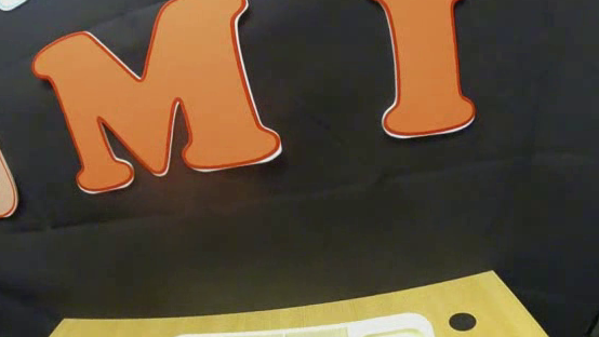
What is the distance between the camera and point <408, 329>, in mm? About 364 millimeters
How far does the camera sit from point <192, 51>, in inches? About 17.4 inches
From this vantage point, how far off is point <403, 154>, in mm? About 525 millimeters
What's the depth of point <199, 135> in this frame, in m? About 0.497 meters
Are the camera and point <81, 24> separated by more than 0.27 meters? Yes
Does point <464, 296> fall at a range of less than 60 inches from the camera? Yes
